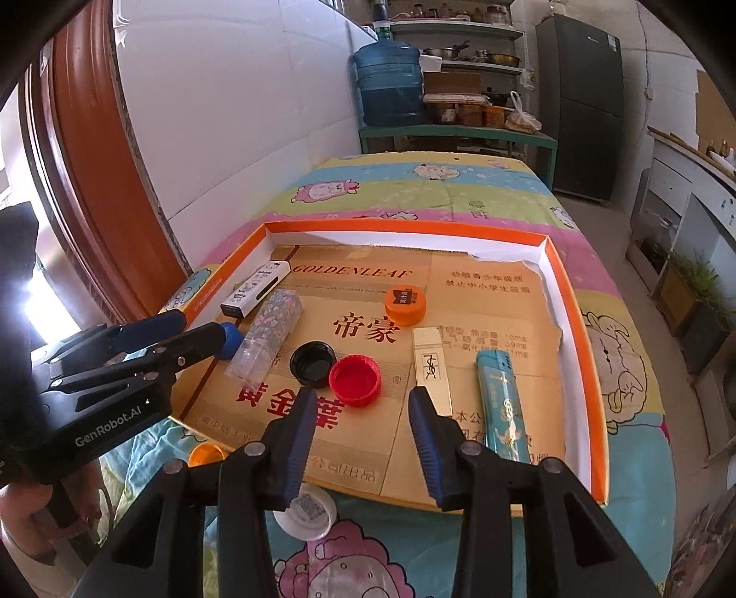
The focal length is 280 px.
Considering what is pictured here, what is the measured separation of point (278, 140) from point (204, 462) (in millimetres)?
567

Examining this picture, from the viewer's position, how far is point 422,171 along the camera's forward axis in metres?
0.466

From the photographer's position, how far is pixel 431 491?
0.238 feet

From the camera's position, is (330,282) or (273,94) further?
(273,94)

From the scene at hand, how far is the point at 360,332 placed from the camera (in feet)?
0.657

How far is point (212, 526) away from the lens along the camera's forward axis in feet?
0.367

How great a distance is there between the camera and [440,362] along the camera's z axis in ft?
0.510

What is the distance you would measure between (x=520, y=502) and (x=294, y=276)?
250mm

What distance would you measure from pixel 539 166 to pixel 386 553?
2.608 meters

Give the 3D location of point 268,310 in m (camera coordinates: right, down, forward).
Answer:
(-0.072, -0.009, 0.202)

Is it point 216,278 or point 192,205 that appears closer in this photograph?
point 216,278

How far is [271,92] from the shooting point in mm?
404

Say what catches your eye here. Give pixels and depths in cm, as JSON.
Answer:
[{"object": "orange-rimmed cardboard tray", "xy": [571, 313], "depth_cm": 16.0}, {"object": "white lid", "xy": [306, 511], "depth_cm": 11.9}, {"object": "black cap", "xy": [313, 362], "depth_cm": 18.9}, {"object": "gold lighter", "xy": [431, 368], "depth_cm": 15.4}, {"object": "teal lighter", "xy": [502, 410], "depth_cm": 13.5}, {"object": "red cap", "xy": [355, 380], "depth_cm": 17.2}]

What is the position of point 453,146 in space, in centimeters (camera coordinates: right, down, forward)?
(57.3, -113.8, 151.6)

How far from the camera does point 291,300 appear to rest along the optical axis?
0.208 m

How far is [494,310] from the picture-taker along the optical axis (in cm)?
19.9

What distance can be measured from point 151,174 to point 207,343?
0.857ft
